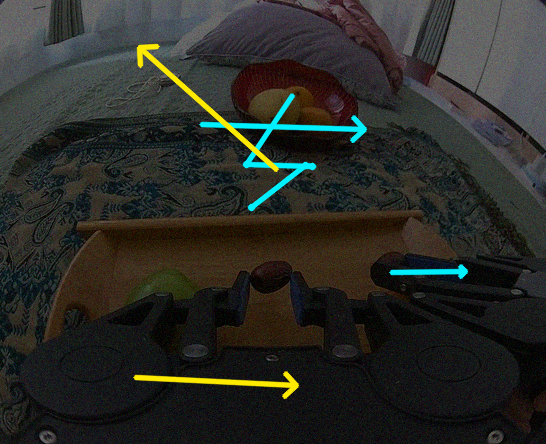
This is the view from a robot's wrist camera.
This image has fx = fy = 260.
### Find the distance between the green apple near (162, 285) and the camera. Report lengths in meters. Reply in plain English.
0.129 m.

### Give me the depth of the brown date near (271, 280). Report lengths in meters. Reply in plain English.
Somewhere near 0.151 m.

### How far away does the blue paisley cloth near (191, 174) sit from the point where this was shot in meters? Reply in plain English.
The blue paisley cloth near (191, 174) sits about 0.285 m away.

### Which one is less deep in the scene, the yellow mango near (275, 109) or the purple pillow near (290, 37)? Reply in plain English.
The yellow mango is closer.

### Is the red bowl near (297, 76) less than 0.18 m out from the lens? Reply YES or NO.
NO

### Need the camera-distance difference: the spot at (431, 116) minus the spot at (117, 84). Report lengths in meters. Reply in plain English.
That's about 0.182 m.

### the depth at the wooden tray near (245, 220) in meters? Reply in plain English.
Roughly 0.224 m from the viewpoint.

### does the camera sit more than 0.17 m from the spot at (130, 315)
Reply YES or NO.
NO

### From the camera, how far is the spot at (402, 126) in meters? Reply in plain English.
0.551 m.

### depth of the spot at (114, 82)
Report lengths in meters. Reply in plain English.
0.551 m from the camera.

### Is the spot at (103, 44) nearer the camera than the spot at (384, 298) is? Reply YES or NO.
NO

